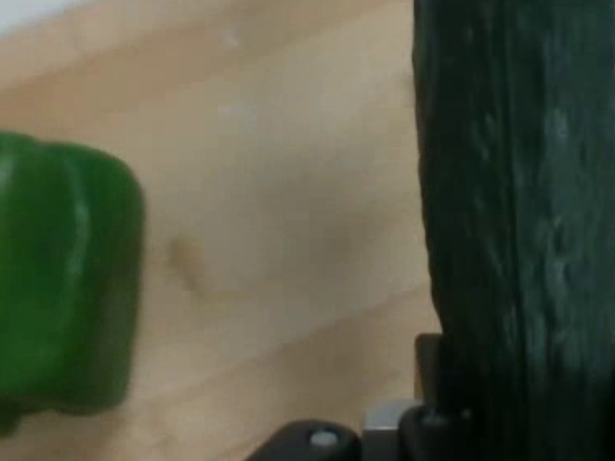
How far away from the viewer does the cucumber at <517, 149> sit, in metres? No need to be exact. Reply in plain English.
Estimated at 0.14 m.
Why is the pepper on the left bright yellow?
It isn't yellow; it's green.
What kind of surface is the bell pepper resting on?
A light wooden surface
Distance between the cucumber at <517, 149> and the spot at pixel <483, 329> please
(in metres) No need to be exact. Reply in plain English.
Close to 0.03 m.
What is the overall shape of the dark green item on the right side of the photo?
Long and cylindrical
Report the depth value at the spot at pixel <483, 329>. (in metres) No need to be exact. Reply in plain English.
0.15 m or so.
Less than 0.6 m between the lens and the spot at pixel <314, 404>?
yep
